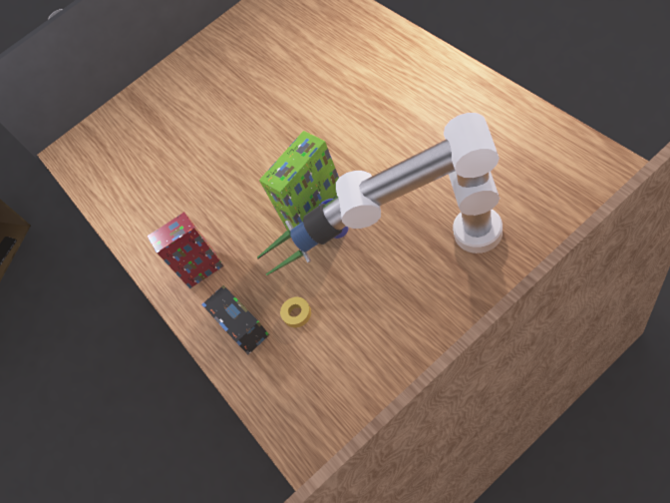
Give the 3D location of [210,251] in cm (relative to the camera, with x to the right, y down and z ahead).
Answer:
(-29.3, 0.1, 155.6)

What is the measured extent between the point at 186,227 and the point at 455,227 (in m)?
0.600

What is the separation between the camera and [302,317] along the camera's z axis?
147.6 cm

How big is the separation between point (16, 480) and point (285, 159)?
171.2 centimetres

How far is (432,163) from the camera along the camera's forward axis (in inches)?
49.09

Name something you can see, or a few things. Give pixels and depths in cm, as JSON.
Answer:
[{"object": "box", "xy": [235, 319], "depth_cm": 144.7}]

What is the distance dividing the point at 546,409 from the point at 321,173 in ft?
3.053

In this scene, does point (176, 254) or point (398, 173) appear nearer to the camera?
point (398, 173)

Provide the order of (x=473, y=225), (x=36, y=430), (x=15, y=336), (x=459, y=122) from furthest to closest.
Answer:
(x=15, y=336)
(x=36, y=430)
(x=473, y=225)
(x=459, y=122)

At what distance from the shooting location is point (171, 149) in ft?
6.115

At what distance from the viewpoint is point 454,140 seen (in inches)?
47.89

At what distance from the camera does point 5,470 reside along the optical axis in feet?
7.828

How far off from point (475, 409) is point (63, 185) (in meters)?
1.306

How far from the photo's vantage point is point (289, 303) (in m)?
1.501

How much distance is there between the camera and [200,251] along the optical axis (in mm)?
1535

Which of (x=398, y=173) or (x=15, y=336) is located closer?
(x=398, y=173)

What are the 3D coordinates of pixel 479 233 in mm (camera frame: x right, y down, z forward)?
(313, -40, 1441)

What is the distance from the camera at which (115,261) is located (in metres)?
2.753
